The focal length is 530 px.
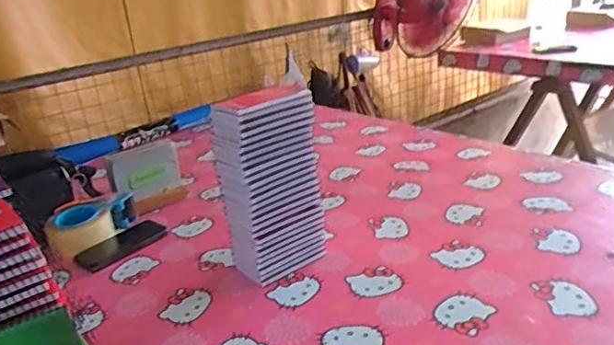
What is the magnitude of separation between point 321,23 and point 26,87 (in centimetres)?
110.2

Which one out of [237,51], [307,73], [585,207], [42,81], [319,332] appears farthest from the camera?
[307,73]

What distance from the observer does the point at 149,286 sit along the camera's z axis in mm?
879

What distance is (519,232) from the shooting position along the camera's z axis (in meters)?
0.91

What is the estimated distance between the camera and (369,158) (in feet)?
4.24

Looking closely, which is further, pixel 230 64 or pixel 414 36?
pixel 414 36

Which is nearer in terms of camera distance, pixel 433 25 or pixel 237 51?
pixel 237 51

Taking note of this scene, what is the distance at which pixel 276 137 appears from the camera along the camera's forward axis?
766 millimetres

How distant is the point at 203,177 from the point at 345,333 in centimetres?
65.1

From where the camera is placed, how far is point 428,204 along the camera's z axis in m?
1.03

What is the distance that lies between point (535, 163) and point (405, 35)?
1.11 meters

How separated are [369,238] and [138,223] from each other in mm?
477

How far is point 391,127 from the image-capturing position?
1517 millimetres

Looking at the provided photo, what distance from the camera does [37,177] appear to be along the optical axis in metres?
1.02

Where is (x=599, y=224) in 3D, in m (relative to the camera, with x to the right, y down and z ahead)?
(0.501, 0.088, 0.905)

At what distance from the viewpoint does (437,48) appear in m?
2.23

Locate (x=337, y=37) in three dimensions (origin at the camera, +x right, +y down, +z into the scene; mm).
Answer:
(121, -541, 2103)

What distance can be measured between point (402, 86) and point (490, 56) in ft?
1.29

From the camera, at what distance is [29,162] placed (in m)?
1.03

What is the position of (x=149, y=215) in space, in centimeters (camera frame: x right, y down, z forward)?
(-32.7, 9.0, 109.1)

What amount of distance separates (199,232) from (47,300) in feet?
1.78

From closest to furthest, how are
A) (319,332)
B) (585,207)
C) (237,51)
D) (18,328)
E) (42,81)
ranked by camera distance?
(18,328) < (319,332) < (585,207) < (42,81) < (237,51)
